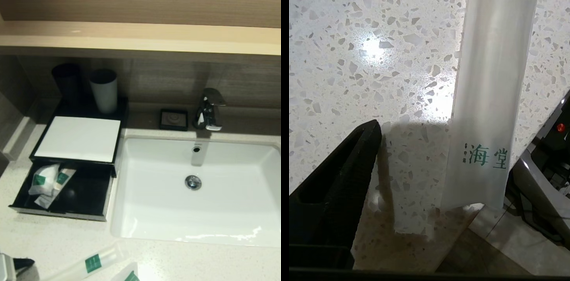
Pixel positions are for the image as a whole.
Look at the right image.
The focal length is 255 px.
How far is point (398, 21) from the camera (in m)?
0.129
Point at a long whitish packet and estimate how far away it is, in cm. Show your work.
Pixel: (491, 98)
Edges: (454, 98), (517, 109)
Span in the image = √((517 − 454)² + (109 − 98)²) = 64 px
Physical span ≈ 3.0 cm
Depth = focal length × physical span ÷ span in the image = 255 × 3.0 ÷ 64 = 12.0 cm
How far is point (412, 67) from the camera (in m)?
0.130
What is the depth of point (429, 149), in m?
0.133
